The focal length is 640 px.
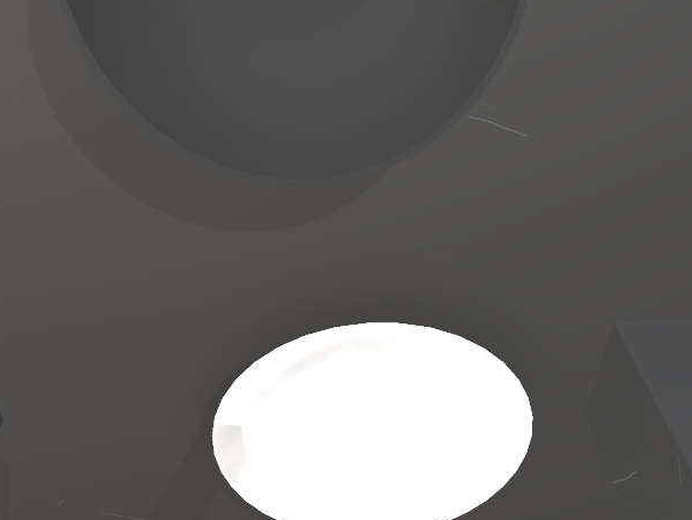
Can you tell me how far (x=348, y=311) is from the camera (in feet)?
1.168

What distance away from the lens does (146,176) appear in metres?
0.305

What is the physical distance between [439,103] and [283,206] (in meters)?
0.102

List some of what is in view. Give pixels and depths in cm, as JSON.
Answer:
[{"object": "plate", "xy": [372, 430], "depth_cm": 40.7}]

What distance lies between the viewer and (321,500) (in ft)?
1.410

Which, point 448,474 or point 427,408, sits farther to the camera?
point 448,474

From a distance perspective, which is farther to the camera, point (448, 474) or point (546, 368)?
point (448, 474)

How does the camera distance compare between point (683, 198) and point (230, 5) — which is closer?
point (230, 5)

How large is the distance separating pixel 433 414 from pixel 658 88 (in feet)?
0.734

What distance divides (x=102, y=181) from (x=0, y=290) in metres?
0.093

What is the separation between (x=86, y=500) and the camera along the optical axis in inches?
17.44

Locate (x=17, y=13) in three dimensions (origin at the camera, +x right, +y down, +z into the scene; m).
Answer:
(-0.135, -0.101, 0.261)

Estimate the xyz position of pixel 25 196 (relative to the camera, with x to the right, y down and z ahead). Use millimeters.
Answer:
(-156, -31, 308)

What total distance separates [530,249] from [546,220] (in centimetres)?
1.9

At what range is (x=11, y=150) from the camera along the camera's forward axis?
29.5 cm

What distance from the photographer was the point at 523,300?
35.6 centimetres

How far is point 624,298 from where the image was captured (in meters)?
0.358

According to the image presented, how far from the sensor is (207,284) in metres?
0.342
